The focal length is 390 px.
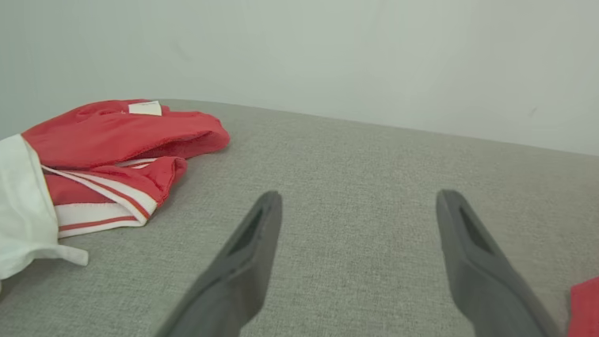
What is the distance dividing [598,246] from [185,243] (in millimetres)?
315

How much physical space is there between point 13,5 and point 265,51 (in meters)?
0.433

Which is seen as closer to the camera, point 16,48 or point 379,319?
point 379,319

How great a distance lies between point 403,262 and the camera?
254mm

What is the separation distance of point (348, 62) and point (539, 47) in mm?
299

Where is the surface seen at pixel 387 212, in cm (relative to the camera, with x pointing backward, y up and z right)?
(-30.1, -3.6, 7.0)

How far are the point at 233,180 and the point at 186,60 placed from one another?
412mm

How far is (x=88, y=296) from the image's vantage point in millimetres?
239

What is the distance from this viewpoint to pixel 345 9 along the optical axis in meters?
0.594

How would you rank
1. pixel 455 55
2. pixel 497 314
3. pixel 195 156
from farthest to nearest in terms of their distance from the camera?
pixel 455 55 > pixel 195 156 > pixel 497 314

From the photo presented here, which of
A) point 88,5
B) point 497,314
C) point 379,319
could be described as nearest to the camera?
point 497,314

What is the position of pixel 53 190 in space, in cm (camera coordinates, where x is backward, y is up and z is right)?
(-28.6, -1.6, -17.0)

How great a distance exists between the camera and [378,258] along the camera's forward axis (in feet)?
0.847

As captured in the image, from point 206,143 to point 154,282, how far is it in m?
0.162

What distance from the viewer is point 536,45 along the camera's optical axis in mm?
552

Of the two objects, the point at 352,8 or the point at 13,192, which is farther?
the point at 352,8

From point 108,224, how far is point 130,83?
0.501 m

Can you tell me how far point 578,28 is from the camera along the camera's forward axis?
0.529 m

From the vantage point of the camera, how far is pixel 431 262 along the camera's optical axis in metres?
0.255

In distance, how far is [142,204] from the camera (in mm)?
290

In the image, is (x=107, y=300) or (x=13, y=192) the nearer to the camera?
(x=107, y=300)

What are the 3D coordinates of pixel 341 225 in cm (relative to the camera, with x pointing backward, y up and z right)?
(-28.7, -4.3, 3.2)

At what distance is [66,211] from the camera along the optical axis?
28.5 cm
